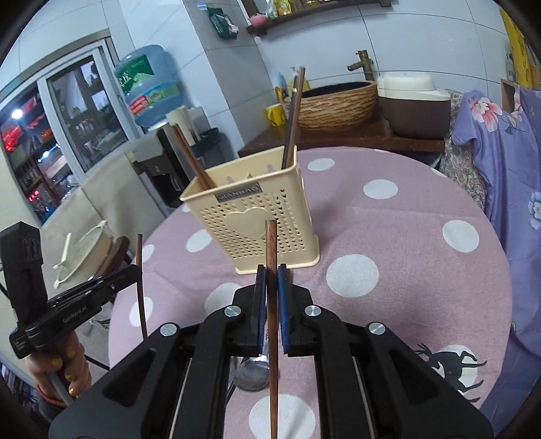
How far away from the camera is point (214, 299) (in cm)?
29.5

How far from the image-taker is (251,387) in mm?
162

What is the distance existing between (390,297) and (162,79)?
1.038 meters

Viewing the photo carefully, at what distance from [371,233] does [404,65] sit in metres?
0.910

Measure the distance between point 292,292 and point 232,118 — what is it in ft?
2.926

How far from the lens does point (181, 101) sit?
31.47 inches

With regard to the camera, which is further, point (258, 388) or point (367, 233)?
point (367, 233)

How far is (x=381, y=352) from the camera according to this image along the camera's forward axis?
1.96 inches

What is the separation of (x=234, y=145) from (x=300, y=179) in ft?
2.652

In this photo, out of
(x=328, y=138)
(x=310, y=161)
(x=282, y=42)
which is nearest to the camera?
(x=310, y=161)

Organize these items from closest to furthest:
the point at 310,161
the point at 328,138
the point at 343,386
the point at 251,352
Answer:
the point at 343,386 < the point at 251,352 < the point at 310,161 < the point at 328,138

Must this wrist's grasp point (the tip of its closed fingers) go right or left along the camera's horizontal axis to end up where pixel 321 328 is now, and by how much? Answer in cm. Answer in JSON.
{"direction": "right", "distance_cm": 1.7}

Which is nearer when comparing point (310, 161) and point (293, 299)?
point (293, 299)

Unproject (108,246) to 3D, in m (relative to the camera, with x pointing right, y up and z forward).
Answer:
(-0.576, -0.101, 0.565)

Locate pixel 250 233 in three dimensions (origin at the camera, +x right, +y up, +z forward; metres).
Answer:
(-0.026, -0.019, 0.257)

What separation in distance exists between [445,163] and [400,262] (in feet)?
1.541

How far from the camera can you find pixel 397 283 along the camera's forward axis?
0.217 metres

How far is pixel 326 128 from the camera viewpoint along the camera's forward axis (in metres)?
0.661

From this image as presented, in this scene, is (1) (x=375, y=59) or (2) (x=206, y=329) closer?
(2) (x=206, y=329)

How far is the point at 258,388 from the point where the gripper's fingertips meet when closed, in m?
0.147

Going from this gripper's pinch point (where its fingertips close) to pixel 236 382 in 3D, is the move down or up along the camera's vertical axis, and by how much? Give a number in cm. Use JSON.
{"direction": "down", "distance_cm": 14.2}

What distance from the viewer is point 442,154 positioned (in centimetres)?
44.7

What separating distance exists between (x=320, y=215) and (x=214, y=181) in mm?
192

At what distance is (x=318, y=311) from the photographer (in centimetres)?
7.6

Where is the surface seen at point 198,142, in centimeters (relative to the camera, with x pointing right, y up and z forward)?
(-29.3, 30.5, 76.5)

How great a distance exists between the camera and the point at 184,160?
0.822 metres

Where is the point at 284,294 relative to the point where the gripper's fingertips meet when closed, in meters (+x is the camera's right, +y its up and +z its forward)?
(0.005, 0.002, -0.039)
